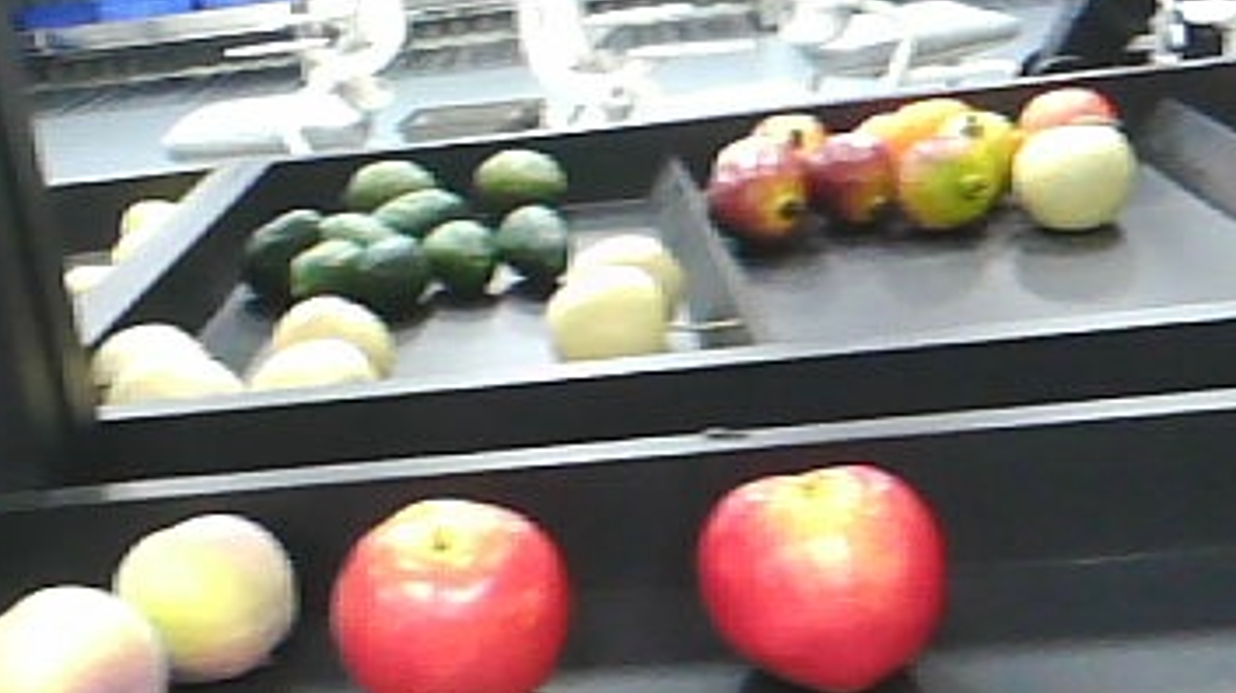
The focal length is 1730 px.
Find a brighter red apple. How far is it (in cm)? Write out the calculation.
Pixel: (828, 558)
Edge pixels: (698, 577), (943, 577)
Span in pixels = 943 − 698 = 245 px
True span ≈ 9.9 cm
Depth = focal length × true span / span in pixels = 1730 × 9.9 / 245 = 69.9 cm
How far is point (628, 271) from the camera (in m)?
1.068
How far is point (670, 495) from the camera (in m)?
0.811
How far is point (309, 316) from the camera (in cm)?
108.0
